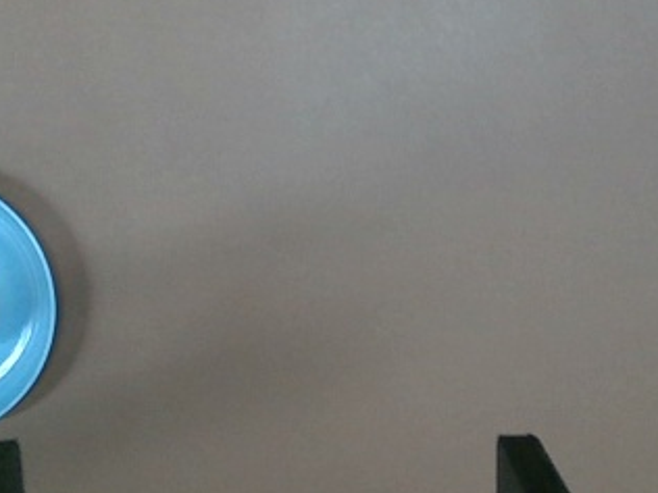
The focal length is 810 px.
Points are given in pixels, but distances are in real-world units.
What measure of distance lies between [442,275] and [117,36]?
11.84 inches

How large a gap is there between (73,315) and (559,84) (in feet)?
1.322

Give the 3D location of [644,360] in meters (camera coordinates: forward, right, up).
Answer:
(0.627, 0.239, -0.086)

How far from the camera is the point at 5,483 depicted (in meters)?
0.146

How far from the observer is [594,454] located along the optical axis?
63.8 centimetres

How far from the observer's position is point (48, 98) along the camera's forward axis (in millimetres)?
587

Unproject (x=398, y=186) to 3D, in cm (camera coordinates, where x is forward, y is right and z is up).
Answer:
(60.2, 5.2, 4.6)

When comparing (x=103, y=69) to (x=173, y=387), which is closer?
(x=103, y=69)

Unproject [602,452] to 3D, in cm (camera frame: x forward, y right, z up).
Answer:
(63.8, 20.9, -15.6)

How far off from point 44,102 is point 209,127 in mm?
124

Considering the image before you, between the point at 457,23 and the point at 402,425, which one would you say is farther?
the point at 402,425

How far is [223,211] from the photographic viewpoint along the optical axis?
60.3cm

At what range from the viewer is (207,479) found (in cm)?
63.5

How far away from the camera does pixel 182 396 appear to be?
625 mm

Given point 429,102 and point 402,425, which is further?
point 402,425

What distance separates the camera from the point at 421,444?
63.4 centimetres

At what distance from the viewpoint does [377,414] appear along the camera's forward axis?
0.630 m

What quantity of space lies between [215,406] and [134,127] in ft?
0.720

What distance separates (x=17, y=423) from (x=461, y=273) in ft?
1.166

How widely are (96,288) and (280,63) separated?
8.58 inches

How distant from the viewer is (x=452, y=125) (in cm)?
59.6
